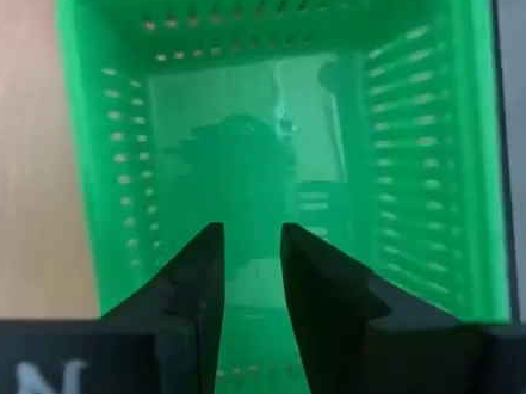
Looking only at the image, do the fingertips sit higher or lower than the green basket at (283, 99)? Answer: lower
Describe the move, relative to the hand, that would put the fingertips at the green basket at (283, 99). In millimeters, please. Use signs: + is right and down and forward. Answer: (20, -32, 82)
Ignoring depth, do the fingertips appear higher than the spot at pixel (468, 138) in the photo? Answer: no
